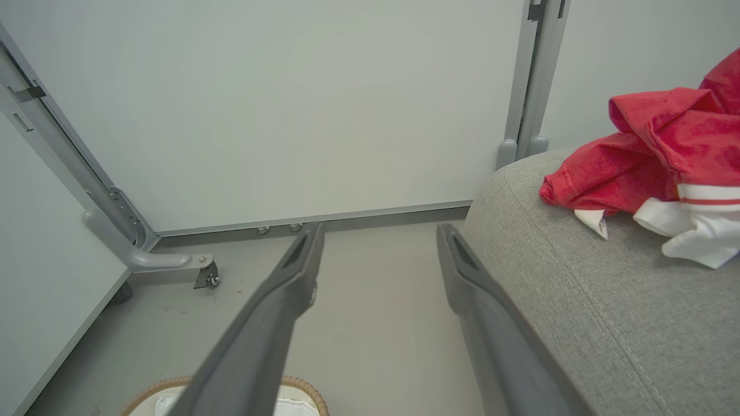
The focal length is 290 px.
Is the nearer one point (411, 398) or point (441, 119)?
point (411, 398)

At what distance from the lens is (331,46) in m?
0.517

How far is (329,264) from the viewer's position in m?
0.720

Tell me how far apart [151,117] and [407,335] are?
0.699 metres

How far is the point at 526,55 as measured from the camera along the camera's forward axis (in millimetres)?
531

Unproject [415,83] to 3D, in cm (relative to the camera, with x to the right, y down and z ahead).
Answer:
(9.1, -24.2, 55.8)

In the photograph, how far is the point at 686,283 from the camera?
18.8 centimetres

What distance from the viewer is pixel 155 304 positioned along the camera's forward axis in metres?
0.692

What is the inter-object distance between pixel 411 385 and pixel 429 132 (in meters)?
0.491

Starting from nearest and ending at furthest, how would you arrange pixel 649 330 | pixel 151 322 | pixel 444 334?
1. pixel 649 330
2. pixel 444 334
3. pixel 151 322

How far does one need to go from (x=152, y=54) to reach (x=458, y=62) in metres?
0.578

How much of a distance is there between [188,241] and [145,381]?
1.397ft

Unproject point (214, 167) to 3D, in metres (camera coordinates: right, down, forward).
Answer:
(-0.366, -0.092, 0.667)

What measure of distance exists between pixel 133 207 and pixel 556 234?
3.047 ft

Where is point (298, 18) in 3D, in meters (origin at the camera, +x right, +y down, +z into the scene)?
(-0.125, -0.329, 0.489)

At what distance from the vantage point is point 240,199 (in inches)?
28.52

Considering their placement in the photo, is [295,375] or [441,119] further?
[441,119]

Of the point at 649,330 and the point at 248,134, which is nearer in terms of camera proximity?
the point at 649,330

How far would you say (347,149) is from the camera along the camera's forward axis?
2.108 feet

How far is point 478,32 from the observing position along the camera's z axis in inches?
19.88

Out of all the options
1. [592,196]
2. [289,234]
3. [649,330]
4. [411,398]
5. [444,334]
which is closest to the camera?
[649,330]

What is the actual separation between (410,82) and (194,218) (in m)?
0.653

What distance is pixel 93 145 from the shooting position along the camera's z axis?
630 millimetres
